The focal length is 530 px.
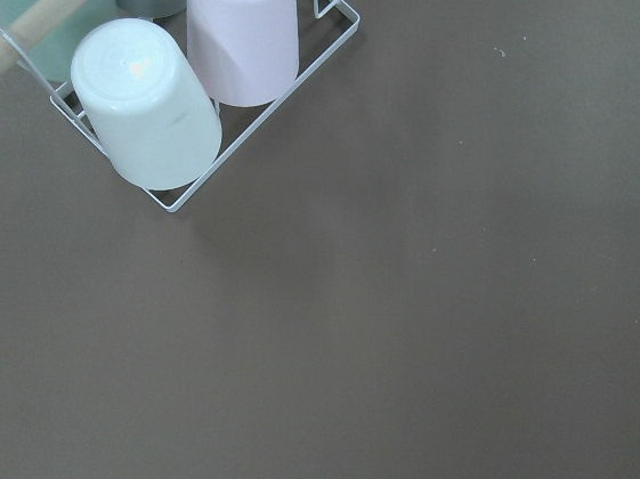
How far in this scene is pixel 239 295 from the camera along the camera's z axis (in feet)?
1.356

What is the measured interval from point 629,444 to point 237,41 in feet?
1.380

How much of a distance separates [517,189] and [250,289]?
0.776 feet

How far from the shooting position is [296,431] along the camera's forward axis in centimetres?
40.0

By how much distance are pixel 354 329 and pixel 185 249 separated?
0.147 metres

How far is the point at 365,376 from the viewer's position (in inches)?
16.21

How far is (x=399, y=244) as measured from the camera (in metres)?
0.432

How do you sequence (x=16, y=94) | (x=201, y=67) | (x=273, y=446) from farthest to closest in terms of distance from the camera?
(x=16, y=94) → (x=273, y=446) → (x=201, y=67)

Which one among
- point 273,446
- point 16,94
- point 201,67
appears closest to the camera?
point 201,67

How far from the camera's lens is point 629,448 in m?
0.421

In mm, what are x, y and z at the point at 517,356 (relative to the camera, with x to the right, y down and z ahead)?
(158, 94, 425)

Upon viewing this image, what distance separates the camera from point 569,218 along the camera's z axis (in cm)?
44.9

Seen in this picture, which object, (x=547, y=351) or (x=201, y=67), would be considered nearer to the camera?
(x=201, y=67)

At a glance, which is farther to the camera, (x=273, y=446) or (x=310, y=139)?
(x=310, y=139)

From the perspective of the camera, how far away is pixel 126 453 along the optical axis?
0.386m

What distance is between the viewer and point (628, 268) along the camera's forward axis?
1.463 feet

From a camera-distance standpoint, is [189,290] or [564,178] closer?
[189,290]

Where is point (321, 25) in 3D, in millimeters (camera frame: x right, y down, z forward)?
(1, -182, 457)

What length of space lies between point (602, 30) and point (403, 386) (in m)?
0.362

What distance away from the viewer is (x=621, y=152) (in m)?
0.463

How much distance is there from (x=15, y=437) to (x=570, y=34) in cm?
56.1

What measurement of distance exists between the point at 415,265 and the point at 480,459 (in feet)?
0.519

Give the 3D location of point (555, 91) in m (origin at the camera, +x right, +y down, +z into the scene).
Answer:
(0.204, -0.128, 0.467)
